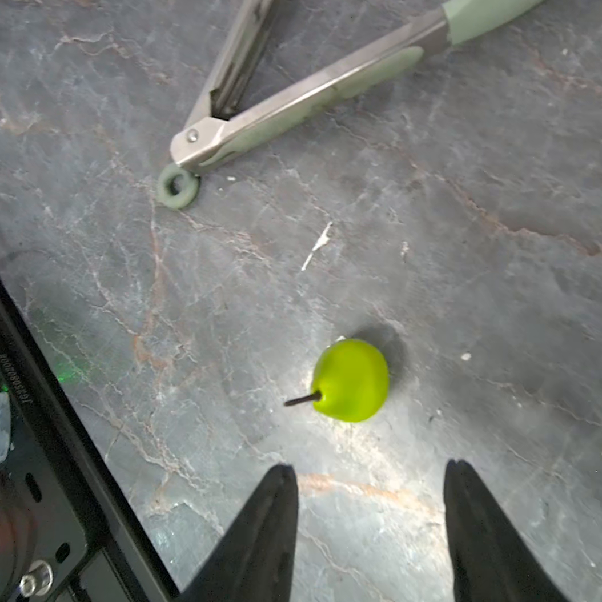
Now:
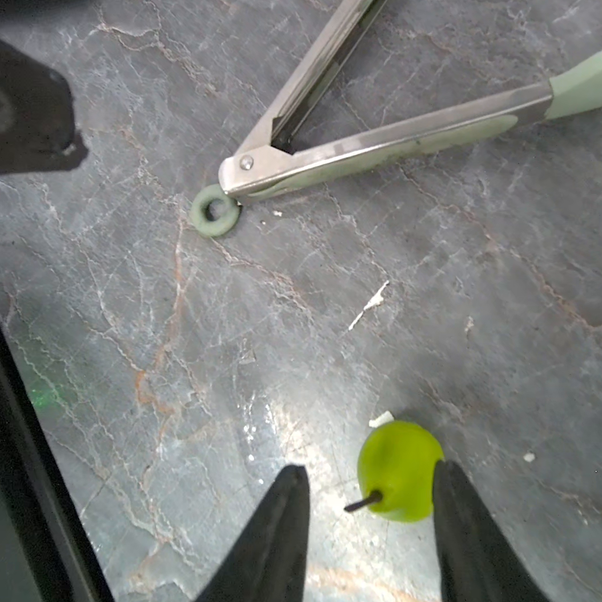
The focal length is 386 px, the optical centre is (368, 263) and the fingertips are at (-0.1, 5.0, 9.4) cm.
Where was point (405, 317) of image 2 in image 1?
[349, 251]
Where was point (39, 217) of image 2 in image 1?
[37, 218]
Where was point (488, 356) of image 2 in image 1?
[423, 273]
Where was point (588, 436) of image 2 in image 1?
[517, 330]
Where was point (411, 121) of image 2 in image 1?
[327, 69]
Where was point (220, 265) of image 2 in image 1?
[188, 233]
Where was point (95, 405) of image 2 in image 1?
[104, 369]
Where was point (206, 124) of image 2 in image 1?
[162, 109]
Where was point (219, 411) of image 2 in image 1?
[202, 358]
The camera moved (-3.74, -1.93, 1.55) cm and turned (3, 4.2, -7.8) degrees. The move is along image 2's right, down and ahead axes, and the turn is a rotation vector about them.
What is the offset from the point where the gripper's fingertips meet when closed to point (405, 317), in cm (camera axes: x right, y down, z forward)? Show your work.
Match in image 1: (349, 251)
Lens distortion: small
With the camera's turn undone = (349, 251) rotated by (-3, -4.2, 7.8) degrees = (321, 267)
Disparity in x = 321 - 405 = -84 px
Pixels from centre = 321 - 368 = -47 px
Depth = (focal length · move right - pixels from centre · move ahead) / disparity = (386 · (-3.74) - (-47) · 1.55) / (-84) = (-1443.64 - (-72.85)) / (-84) = -1370.79 / (-84) = 16.3 cm
Right of the camera ≈ 1.6 cm
Down from the camera ≈ 2.1 cm
From the fingertips = (right, down, depth) - fingertips = (1.6, 2.1, 16.3) - (-0.1, 5.0, 9.4) = (1.7, -2.9, 6.9) cm
Between the fingers? no
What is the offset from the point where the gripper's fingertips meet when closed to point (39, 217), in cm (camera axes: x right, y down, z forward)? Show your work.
Match in image 1: (37, 218)
Lens distortion: small
With the camera's turn undone = (37, 218) rotated by (-3, -4.2, 7.8) degrees = (-4, 187)
Disparity in x = -4 - 39 = -43 px
Pixels from centre = -4 - 368 = -372 px
Depth = (focal length · move right - pixels from centre · move ahead) / disparity = (386 · (-3.74) - (-372) · 1.55) / (-43) = (-1443.64 - (-576.6)) / (-43) = -867.04 / (-43) = 20.2 cm
Right of the camera = (x - centre x) · depth / focal length = (39 - 368) · 20.2 / 386 = -17.2 cm
Down from the camera = (y - centre y) · depth / focal length = (217 - 263) · 20.2 / 386 = -2.4 cm
From the fingertips = (right, down, depth) - fingertips = (-17.2, -2.4, 20.2) - (-0.1, 5.0, 9.4) = (-17.1, -7.4, 10.8) cm
Between the fingers? no
